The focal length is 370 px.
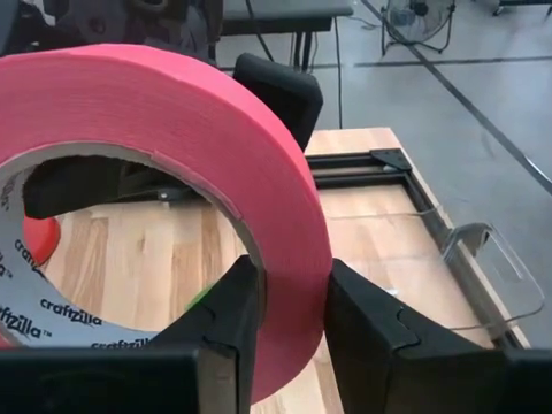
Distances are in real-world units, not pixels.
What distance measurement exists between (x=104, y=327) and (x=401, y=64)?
3.454m

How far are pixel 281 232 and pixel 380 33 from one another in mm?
4049

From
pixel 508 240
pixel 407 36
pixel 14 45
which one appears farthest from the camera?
pixel 407 36

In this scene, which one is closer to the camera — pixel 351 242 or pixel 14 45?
pixel 14 45

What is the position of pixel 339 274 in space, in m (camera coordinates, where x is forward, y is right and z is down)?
(0.091, 0.015, 0.016)

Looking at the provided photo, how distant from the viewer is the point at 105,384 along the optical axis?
0.034 metres

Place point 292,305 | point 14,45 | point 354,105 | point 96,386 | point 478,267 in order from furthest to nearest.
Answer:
point 354,105, point 478,267, point 14,45, point 292,305, point 96,386

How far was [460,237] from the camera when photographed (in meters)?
0.562

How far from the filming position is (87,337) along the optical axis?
11.9 cm

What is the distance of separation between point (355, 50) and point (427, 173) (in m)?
1.738

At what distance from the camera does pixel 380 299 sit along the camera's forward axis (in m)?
0.077

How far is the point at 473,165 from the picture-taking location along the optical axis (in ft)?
7.192

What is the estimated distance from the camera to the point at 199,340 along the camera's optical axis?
0.197 ft

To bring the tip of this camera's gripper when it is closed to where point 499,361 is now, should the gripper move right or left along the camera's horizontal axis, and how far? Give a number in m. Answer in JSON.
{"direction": "right", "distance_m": 0.018}

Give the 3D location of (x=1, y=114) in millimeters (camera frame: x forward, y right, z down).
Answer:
(75, -58, -20)

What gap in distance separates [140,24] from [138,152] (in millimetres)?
110

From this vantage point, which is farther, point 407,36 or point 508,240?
point 407,36

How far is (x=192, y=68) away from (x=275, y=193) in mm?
35

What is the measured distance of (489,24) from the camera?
390.8 centimetres

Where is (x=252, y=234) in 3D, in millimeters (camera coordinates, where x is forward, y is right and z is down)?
(90, -6, 6)

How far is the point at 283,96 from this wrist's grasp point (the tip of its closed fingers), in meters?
0.086

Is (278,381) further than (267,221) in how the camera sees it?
Yes

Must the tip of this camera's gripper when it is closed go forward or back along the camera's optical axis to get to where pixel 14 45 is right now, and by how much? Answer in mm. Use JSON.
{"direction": "forward", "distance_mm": 23}

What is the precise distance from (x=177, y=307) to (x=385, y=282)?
28.8 centimetres

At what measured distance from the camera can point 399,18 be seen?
11.213 ft

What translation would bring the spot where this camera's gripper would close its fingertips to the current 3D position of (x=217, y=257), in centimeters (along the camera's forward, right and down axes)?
(44.0, -9.1, 5.5)

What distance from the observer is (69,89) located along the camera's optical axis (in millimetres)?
73
